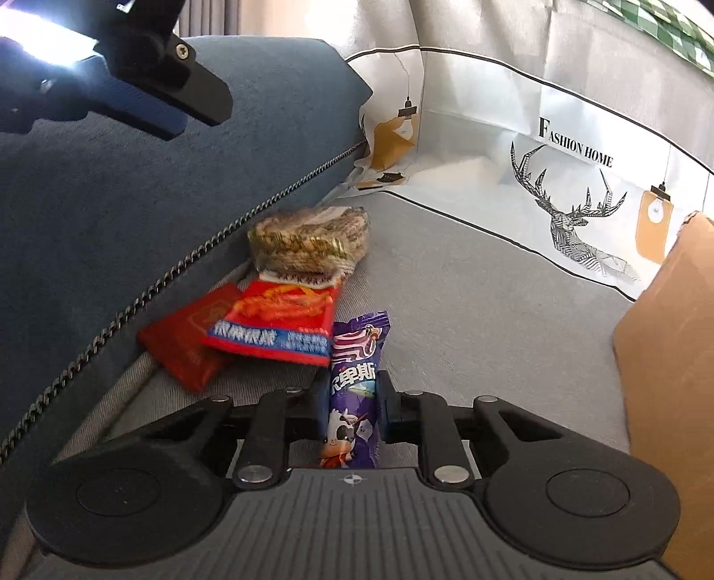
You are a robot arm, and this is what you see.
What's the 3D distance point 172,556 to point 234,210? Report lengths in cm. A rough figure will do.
About 21 centimetres.
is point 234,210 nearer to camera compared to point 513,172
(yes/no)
Yes
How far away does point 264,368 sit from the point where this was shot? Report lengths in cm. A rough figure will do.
Depth: 18 centimetres.
